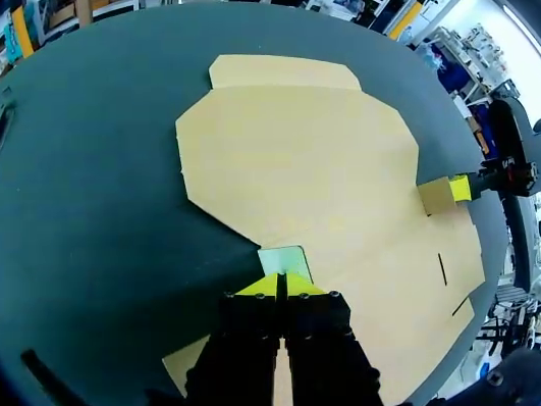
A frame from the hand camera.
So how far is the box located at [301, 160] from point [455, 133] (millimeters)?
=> About 414 mm.
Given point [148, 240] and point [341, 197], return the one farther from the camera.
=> Looks like point [341, 197].
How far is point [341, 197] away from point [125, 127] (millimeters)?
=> approx 185 mm
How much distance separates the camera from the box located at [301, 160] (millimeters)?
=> That's 166 mm.
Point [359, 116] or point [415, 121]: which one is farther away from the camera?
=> point [415, 121]
